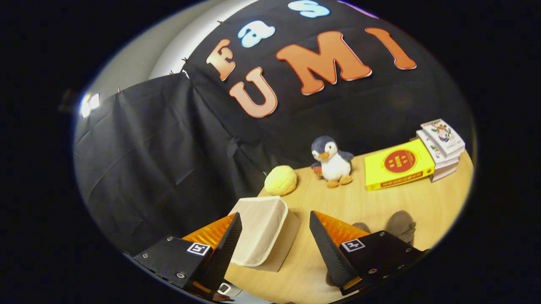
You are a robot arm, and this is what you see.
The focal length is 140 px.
Say whether the point at (218,142) sits closer to the lens than the stuffed penguin seen at (333,161) does.
=> no
quick check: the point at (216,242) or the point at (307,123) closer to cam?
=> the point at (216,242)
Distance between the black cloth wall seen at (156,156) and the round yellow plush ball seen at (280,180) please
=> approximately 31.4 inches
depth from camera for the small square marker seen at (352,245)
=> approximately 2.4 inches
For this image, determine the depth of the round yellow plush ball seen at (280,180).
=> approximately 23.6 inches
What's the depth to the black cloth wall seen at (156,156)?
=> approximately 25.7 inches
